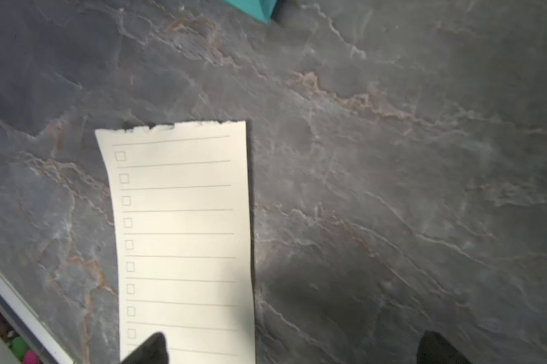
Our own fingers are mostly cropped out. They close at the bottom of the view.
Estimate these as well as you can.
> The gripper should point straight at the paper @ (176, 171). How far must it move in each in-plane direction in inches? Answer in a sentence.
Slide 2.2 inches left and 1.5 inches up.
> How far does the TCP still need to travel forward to reach the level of the paper @ (176, 171) in inches? Tell me briefly.
2.3 inches.
